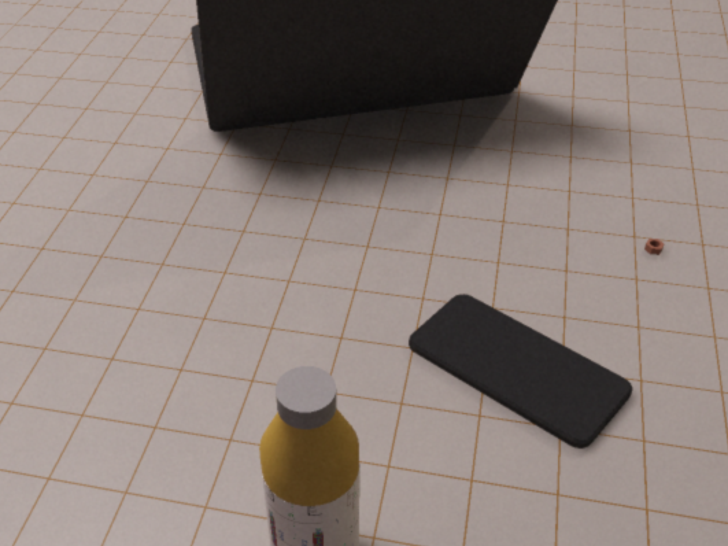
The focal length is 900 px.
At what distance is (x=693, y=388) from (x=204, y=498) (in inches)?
13.64

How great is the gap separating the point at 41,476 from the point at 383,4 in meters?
0.462

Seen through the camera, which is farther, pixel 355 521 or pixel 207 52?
pixel 207 52

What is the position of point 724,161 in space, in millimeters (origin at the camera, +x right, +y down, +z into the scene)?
(332, -103, 853)

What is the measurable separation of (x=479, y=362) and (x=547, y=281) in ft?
0.378

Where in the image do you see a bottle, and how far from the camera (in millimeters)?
[311, 484], 453 millimeters

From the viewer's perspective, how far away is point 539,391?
2.073 feet

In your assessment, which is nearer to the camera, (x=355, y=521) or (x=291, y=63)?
(x=355, y=521)

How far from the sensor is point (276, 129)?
89.4 centimetres

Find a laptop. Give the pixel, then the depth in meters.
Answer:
(373, 37), 0.803 meters

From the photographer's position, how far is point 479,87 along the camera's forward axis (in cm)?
91.9

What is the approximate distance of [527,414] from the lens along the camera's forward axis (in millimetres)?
619

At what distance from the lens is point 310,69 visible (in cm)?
82.7

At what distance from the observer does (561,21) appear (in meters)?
1.062

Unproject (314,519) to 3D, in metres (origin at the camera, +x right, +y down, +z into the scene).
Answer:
(-0.026, 0.129, 0.472)

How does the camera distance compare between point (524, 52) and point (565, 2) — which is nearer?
point (524, 52)

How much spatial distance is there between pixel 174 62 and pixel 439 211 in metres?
0.385

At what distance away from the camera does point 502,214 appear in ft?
2.601

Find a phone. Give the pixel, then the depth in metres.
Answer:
(523, 369), 0.647 metres

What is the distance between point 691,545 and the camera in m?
0.553
